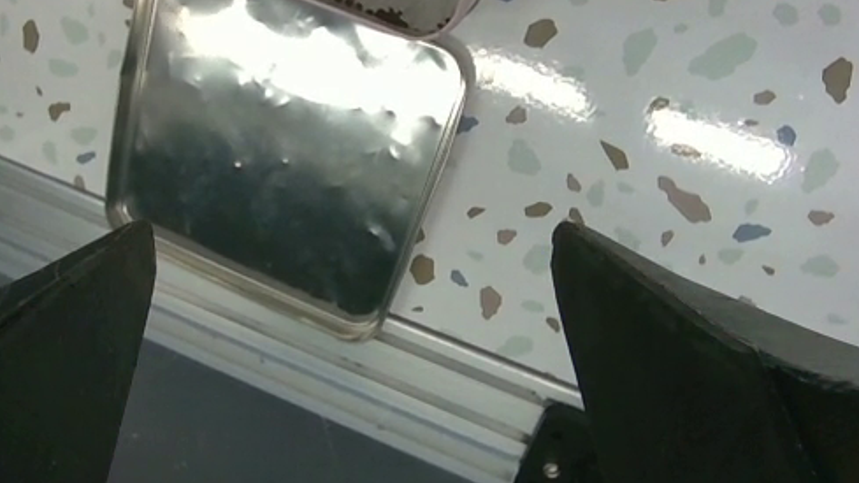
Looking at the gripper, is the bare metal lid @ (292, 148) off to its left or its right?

I'd say left.

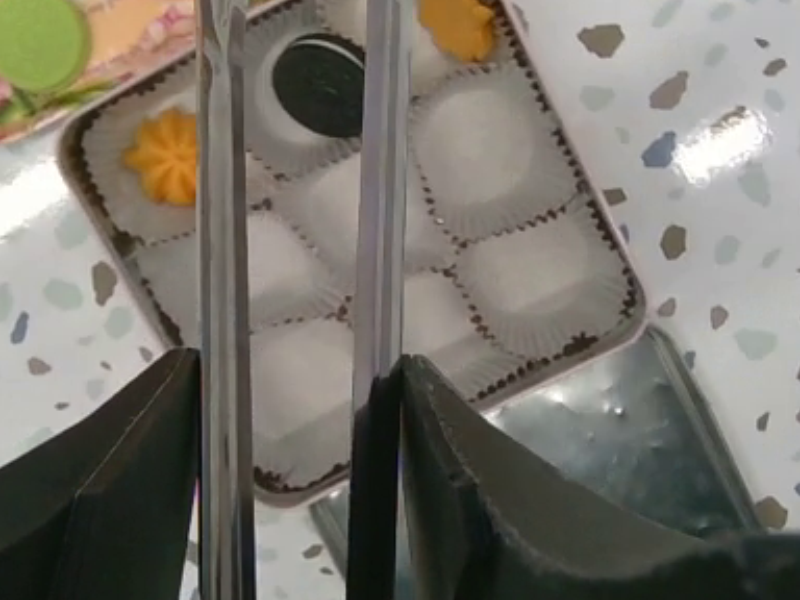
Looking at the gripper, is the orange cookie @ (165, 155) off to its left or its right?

I'd say left.

